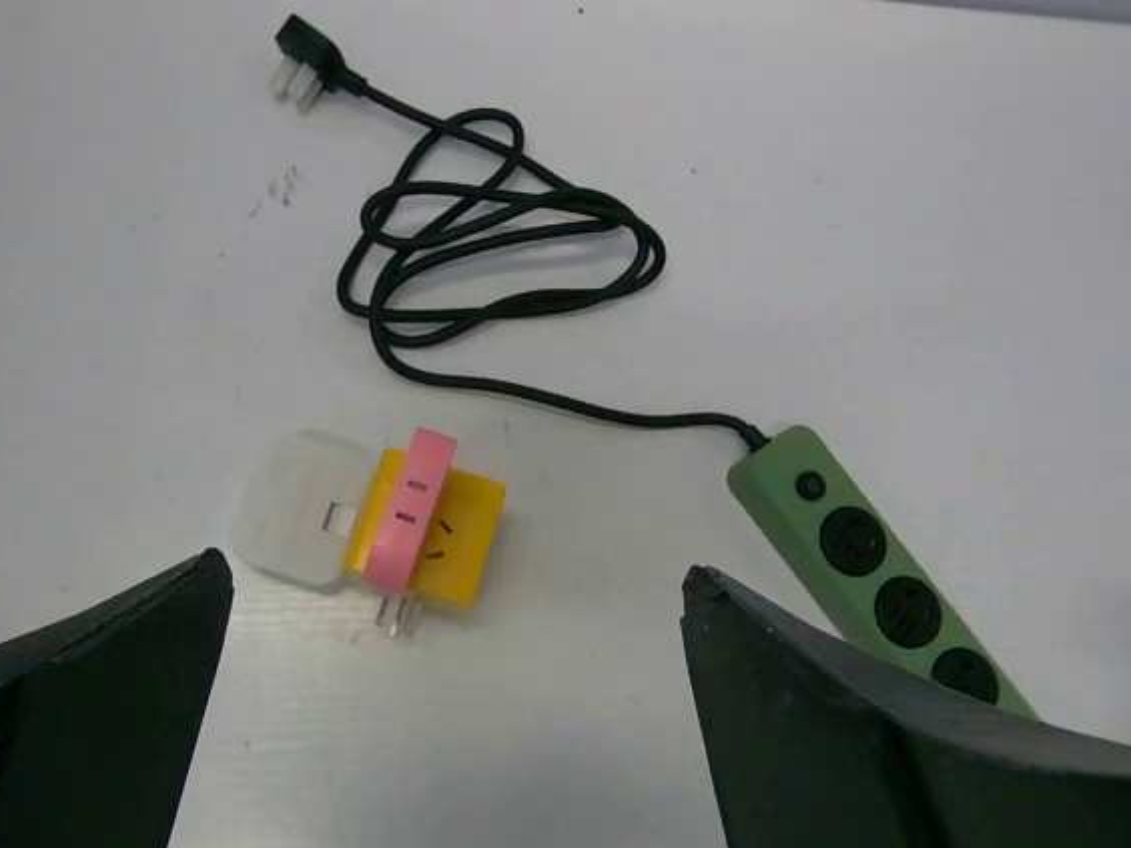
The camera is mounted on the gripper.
Q1. I need the width of the small pink block.
A1. about 0.018 meters

Q2. Please tell me how long the small pink block is.
A2. about 0.062 meters

Q3. What is the distance between the camera and the plug seen at column 313, row 65?
A3. about 0.431 meters

